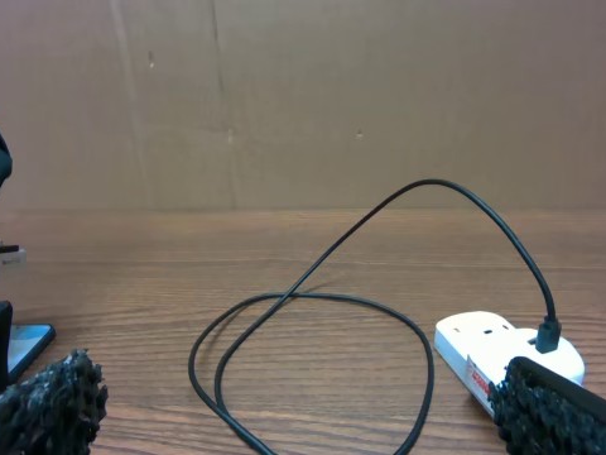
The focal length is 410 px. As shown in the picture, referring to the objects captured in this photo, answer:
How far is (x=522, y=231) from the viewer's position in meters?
0.535

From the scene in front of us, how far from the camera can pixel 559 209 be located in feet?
1.947

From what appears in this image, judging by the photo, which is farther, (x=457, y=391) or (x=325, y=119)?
(x=325, y=119)

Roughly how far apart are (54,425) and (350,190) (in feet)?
1.864

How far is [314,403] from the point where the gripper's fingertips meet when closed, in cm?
23.5

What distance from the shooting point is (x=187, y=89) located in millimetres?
586

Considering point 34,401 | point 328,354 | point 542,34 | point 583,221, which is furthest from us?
point 583,221

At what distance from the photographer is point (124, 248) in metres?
0.552

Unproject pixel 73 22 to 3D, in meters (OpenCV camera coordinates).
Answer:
(-0.317, -0.284, 0.563)

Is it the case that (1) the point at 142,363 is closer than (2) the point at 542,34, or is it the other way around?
(1) the point at 142,363

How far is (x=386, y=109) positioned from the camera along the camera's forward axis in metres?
0.569

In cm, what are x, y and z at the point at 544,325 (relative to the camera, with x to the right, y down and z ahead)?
(15.4, 6.2, 25.7)

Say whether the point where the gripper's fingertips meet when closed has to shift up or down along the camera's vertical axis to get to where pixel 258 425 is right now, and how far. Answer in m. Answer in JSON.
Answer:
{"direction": "down", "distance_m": 0.108}

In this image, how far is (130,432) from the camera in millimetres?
294

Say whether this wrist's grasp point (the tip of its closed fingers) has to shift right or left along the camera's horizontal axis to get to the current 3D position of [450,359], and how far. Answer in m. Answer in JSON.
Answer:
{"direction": "right", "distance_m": 0.117}

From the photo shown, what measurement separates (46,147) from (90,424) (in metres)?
0.686

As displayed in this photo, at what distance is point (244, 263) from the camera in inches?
19.71

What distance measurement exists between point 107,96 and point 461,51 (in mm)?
501

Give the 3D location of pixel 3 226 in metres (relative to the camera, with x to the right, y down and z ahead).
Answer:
(-0.469, -0.001, 0.638)

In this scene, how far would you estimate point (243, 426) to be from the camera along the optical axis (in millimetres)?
293

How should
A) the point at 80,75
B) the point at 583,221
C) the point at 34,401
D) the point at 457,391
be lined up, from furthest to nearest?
the point at 80,75 > the point at 583,221 > the point at 457,391 > the point at 34,401

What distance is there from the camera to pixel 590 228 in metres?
0.536

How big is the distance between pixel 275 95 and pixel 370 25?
0.154m

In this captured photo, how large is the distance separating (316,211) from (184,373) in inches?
13.44

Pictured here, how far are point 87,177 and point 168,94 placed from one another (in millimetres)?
203

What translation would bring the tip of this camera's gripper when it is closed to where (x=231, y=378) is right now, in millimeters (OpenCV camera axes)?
(-58, 89, 240)

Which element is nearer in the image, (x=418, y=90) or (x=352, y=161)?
(x=418, y=90)
